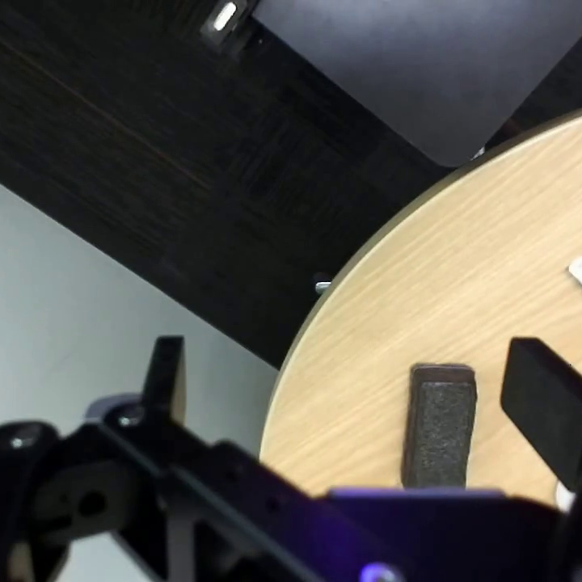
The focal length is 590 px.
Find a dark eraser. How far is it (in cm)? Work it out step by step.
Pixel: (438, 428)
Opposite edges: (406, 423), (473, 429)
Size in the image = sqrt((473 - 406)^2 + (429 - 423)^2) = 67 px
Real size: about 5.3 cm
Depth = focal length * real size / size in the image = 590 * 5.3 / 67 = 46.7 cm
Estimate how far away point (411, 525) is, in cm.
8.9
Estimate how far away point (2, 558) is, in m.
0.081
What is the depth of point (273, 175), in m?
1.212
